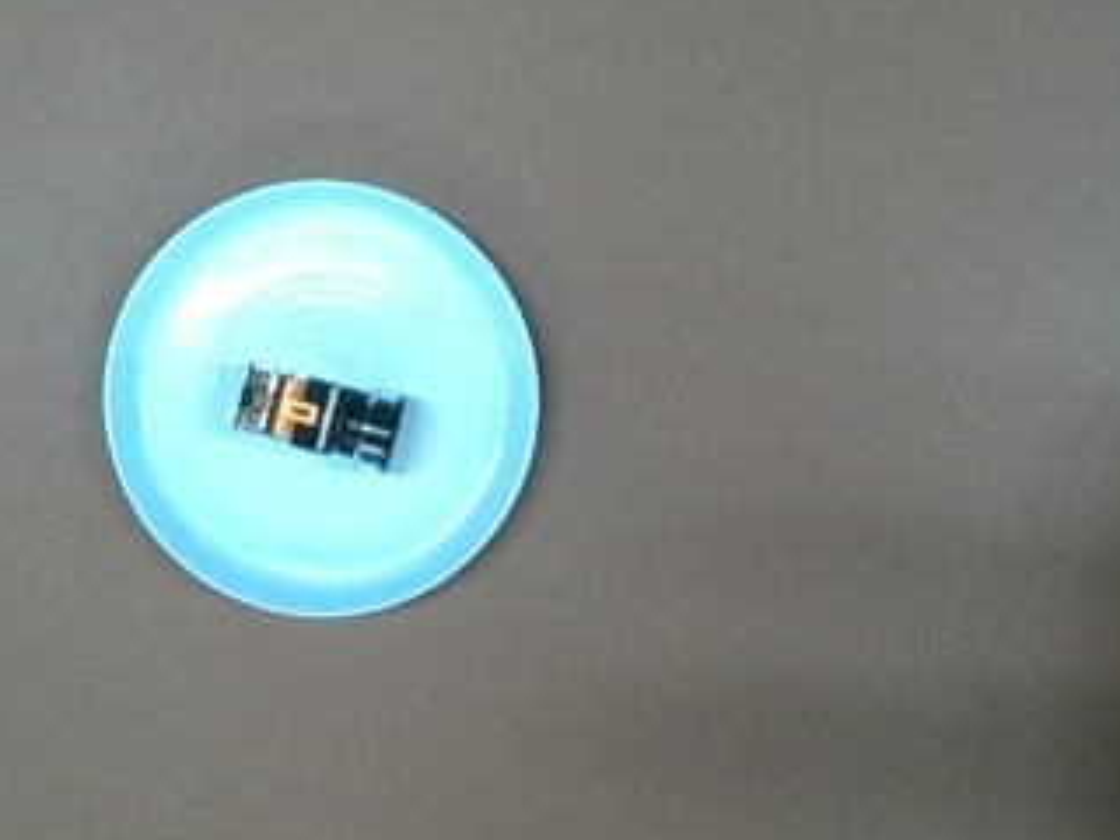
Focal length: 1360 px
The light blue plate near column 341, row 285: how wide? 18.5 centimetres
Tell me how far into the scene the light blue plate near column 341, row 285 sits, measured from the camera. 58.5 centimetres
